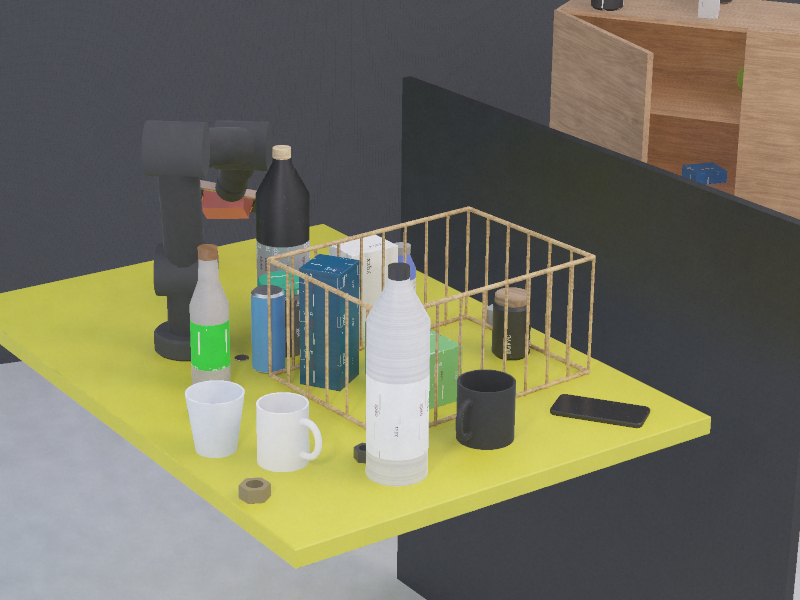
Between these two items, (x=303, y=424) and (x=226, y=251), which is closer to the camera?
(x=303, y=424)

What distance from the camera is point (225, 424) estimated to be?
108.31 inches

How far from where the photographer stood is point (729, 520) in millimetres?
3229

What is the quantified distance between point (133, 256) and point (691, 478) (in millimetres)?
2353

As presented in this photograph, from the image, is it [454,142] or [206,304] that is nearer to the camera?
[206,304]

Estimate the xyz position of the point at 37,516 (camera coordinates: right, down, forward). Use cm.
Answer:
(-82.5, 49.3, 440.5)

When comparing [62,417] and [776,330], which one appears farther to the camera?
[62,417]

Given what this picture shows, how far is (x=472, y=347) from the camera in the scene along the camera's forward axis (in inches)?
124.69

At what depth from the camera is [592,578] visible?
3577 millimetres

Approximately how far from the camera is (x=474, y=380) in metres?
2.854

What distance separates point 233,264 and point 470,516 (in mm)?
754

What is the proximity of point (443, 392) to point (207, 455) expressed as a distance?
15.37 inches

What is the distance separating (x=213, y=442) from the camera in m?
2.761

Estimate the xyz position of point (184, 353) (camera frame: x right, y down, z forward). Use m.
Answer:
(-0.344, 0.085, 3.091)

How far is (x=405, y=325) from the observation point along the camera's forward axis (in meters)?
2.614

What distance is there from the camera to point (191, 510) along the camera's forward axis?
4.440m

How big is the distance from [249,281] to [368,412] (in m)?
0.812
